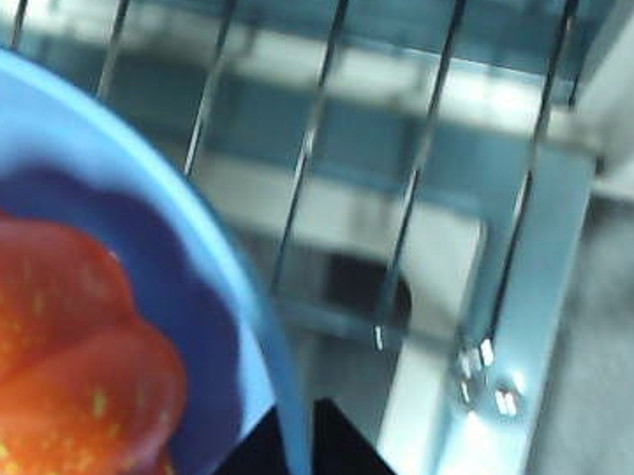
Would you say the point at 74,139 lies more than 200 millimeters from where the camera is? No.
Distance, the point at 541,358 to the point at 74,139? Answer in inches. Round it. 4 inches.
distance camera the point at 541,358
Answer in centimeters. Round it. 18 centimeters.
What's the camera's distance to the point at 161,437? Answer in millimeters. 119 millimeters.
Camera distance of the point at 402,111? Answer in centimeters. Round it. 20 centimeters.
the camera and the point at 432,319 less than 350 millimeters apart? Yes.
